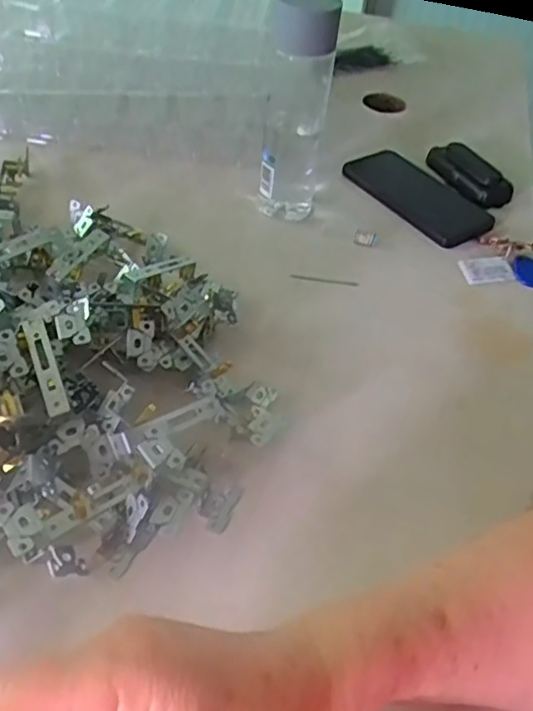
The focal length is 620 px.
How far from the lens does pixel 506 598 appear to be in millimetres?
304

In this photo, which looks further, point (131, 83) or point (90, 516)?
point (131, 83)

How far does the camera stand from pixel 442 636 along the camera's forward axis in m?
0.285

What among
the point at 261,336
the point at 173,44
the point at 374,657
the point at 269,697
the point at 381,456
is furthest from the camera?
the point at 173,44

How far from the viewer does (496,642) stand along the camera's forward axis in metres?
0.294

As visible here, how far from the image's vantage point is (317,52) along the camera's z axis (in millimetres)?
534

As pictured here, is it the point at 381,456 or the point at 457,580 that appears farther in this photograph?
the point at 381,456

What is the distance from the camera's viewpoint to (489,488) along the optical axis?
0.441m

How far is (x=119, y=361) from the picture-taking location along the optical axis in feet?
1.509

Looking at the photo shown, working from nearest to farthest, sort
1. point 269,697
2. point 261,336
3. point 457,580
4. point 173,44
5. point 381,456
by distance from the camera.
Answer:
point 269,697
point 457,580
point 381,456
point 261,336
point 173,44

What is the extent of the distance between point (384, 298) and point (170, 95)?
328 millimetres

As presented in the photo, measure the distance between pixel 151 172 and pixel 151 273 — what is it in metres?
0.244

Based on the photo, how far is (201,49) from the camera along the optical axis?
62.3 centimetres

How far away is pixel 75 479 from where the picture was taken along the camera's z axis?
40.8cm

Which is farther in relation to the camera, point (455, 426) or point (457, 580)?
point (455, 426)

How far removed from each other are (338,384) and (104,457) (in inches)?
7.47

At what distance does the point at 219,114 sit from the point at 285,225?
0.147 meters

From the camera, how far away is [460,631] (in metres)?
0.289

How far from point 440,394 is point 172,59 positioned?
0.434 metres

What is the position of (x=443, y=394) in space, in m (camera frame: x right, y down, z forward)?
(0.139, 0.030, 0.492)

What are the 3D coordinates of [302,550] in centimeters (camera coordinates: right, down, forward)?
(2.3, 12.5, 40.3)

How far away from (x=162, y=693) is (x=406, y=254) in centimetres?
48.7

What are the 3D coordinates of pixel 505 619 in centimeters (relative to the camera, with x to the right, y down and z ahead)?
(11.3, 12.4, 29.9)
